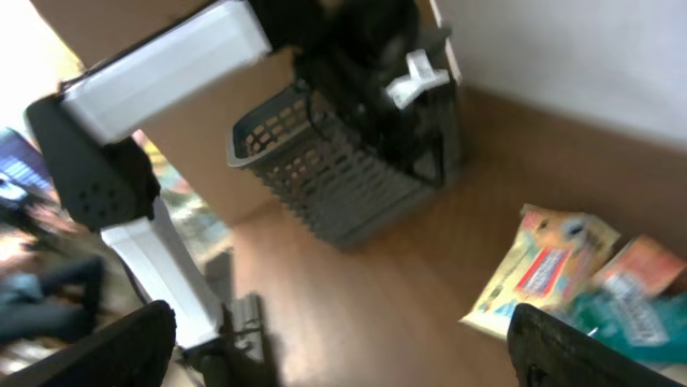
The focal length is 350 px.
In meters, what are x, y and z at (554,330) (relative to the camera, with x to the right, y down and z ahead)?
(0.047, 0.030, 0.076)

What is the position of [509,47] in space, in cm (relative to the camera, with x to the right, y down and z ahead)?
(38.2, -32.6, 78.2)

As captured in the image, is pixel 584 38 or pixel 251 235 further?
pixel 251 235

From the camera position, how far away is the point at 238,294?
30.11 inches

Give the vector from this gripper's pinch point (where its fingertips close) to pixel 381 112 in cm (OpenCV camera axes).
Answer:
(4.6, -12.3, 29.3)

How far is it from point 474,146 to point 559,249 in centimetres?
35.4

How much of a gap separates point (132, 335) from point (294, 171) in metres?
0.527

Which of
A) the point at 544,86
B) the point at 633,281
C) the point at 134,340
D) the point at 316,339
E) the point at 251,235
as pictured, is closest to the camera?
the point at 134,340

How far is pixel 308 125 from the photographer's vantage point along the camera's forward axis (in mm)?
564

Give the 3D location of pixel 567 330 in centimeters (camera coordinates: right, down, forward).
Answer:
(4.9, 3.0, 7.5)

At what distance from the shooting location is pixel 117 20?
2.582ft

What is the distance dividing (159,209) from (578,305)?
1.605 ft

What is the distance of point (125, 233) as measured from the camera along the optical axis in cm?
37.7

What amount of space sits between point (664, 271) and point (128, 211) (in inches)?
23.09

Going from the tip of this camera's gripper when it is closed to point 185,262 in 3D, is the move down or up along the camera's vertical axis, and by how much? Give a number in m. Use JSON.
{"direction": "down", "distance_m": 0.053}

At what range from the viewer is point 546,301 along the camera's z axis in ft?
1.340

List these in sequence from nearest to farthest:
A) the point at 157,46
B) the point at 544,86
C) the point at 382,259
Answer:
the point at 157,46
the point at 382,259
the point at 544,86

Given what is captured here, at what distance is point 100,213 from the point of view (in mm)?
347

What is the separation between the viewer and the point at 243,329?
65.5 cm

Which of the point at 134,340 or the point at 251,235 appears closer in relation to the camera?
the point at 134,340

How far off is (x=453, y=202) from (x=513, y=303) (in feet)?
0.869

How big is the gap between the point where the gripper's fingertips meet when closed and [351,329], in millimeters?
500

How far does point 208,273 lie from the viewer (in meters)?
0.889

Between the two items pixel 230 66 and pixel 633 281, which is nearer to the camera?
pixel 230 66

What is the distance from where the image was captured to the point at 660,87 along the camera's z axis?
0.530 metres

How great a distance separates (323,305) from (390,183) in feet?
0.853

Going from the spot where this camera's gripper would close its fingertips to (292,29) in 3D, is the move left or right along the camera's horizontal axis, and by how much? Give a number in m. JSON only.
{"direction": "left", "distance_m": 0.045}
